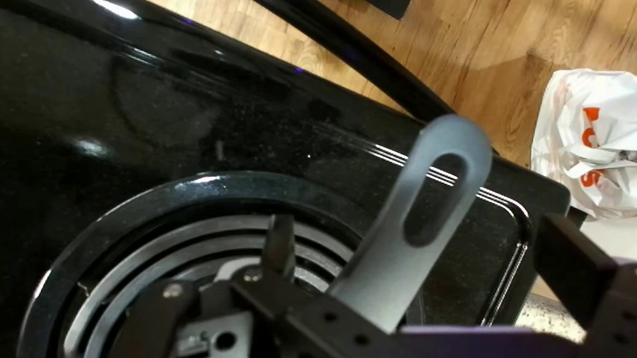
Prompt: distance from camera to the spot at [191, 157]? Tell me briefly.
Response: 244mm.

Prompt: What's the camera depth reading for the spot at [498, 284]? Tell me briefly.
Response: It's 299mm away.

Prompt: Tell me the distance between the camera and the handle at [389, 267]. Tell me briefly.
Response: I'd estimate 169mm.

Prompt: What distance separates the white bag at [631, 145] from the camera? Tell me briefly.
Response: That's 991mm.

